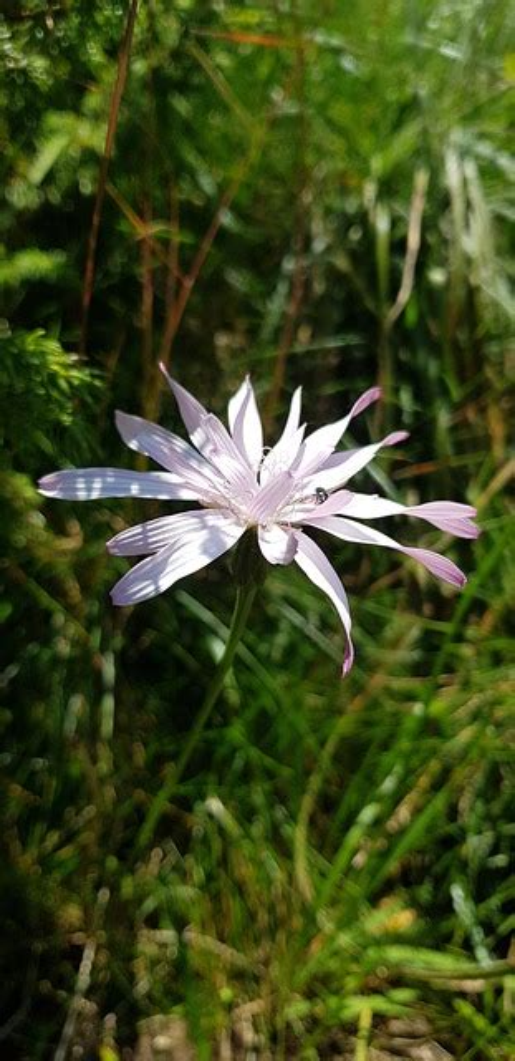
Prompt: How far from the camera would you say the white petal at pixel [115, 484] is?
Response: About 18.9 cm

